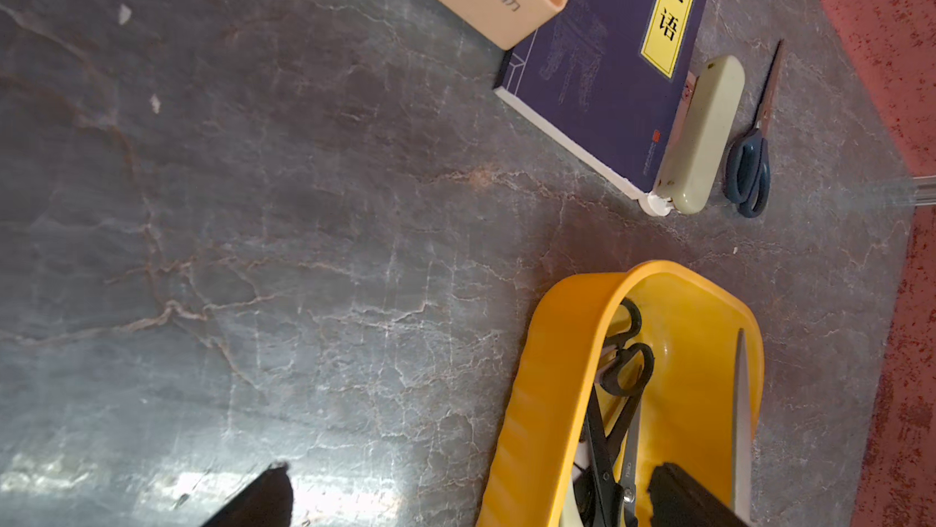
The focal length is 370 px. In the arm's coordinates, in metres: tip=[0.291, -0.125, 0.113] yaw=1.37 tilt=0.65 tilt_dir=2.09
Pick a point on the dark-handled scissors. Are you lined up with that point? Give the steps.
Dark-handled scissors: at (749, 153)
Going straight down, the gripper lands at: (366, 371)
Offset right in the image ≈ 0.341 m
Offset up in the image ≈ 0.135 m
Image right, in the arm's axes = (cos(yaw), sin(yaw)) = (cos(1.37), sin(1.37)) = (0.199, 0.980)
Image up, in the arm's axes = (-sin(yaw), cos(yaw)) = (-0.980, 0.199)
Move = offset right * image right + offset up * image up = 0.341 * (0.199, 0.980) + 0.135 * (-0.980, 0.199) = (-0.064, 0.361) m
Goal = tip + move = (0.291, -0.125) + (-0.064, 0.361) = (0.227, 0.236) m
Distance to move = sqrt((-0.064)^2 + 0.361^2) = 0.367 m
Lined up (within 0.02 m)? 0.367 >= 0.02, so no
